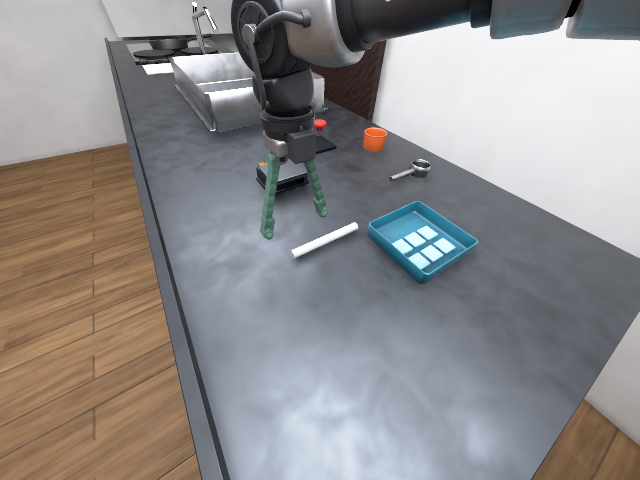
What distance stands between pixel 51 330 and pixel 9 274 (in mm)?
629

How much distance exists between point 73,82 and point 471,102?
3.36m

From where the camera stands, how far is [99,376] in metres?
1.13

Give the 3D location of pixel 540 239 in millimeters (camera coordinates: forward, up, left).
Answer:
(539, 1, -496)

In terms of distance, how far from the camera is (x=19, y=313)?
133.0cm

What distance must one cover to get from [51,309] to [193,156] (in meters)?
1.43

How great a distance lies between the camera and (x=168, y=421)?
1.02m

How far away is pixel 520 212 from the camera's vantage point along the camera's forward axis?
0.60 metres

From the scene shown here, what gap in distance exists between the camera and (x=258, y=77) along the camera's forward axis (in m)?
0.24

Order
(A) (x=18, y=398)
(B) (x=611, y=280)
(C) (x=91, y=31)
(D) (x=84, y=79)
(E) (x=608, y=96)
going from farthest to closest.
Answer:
1. (D) (x=84, y=79)
2. (C) (x=91, y=31)
3. (A) (x=18, y=398)
4. (E) (x=608, y=96)
5. (B) (x=611, y=280)

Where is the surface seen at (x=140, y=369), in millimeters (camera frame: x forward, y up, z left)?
(1156, -625, 867)

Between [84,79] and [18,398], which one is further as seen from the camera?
[84,79]

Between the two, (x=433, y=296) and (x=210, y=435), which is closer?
(x=210, y=435)

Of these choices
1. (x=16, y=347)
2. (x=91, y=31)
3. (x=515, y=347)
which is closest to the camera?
(x=515, y=347)

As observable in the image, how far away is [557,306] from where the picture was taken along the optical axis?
0.42 metres

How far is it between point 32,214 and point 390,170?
273.9 centimetres

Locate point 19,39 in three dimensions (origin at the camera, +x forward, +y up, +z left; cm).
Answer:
(197.3, 165.2, 247.6)

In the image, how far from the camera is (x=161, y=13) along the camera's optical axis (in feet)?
7.06

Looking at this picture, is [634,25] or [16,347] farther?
[16,347]

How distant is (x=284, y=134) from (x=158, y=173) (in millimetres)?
568

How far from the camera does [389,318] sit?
0.40 m

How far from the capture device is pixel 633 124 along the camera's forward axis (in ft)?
2.37

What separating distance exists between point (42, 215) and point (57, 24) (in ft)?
5.38
